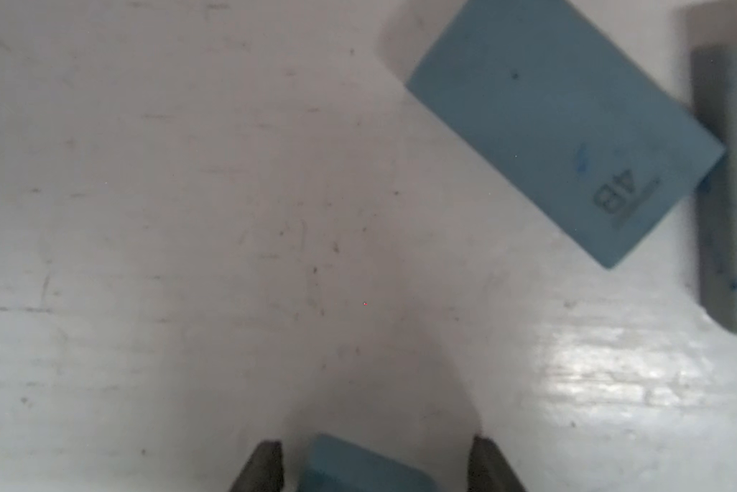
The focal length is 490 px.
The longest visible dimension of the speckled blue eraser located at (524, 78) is 42 mm.
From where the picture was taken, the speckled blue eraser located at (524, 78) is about 71 mm away.
